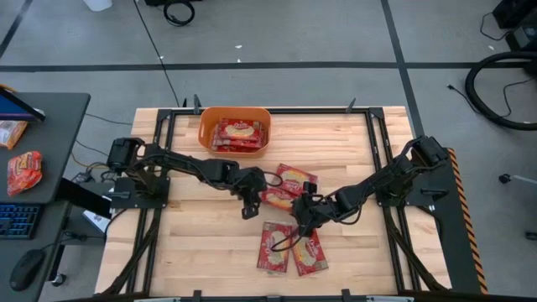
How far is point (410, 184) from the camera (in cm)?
88.1
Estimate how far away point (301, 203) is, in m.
0.839
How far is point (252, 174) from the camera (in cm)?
77.1
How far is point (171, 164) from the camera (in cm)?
69.3
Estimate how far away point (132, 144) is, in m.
0.698
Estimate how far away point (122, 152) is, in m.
0.675
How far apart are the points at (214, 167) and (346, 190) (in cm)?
38.1
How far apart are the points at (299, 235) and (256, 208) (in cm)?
16.7
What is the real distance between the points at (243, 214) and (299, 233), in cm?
19.2
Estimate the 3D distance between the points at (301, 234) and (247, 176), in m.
0.271
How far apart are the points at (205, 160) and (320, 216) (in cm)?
35.8
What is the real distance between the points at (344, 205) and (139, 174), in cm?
61.0
